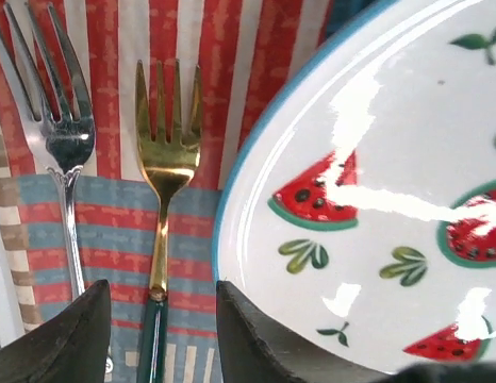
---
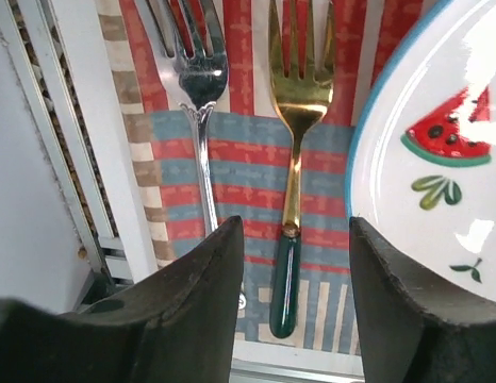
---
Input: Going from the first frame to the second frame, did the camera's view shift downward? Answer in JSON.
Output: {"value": "yes"}
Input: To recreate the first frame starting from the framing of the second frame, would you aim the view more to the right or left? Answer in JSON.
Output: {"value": "right"}
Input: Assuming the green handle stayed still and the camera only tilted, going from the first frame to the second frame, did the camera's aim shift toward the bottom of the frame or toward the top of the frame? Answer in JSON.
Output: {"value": "toward the bottom of the frame"}
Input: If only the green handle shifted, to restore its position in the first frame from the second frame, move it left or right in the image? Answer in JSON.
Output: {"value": "left"}
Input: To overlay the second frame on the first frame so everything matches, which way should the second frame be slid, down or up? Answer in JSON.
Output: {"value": "down"}
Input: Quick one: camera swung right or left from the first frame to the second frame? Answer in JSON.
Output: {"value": "left"}
